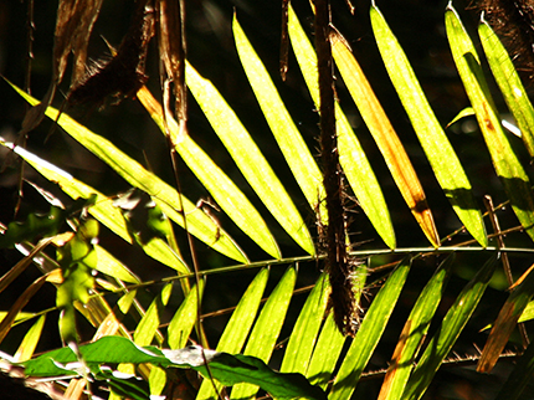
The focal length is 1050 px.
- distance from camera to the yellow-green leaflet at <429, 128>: 86 cm
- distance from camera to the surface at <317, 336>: 87 cm
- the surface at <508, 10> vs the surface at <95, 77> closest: the surface at <95, 77>
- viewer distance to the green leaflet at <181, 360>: 66 cm
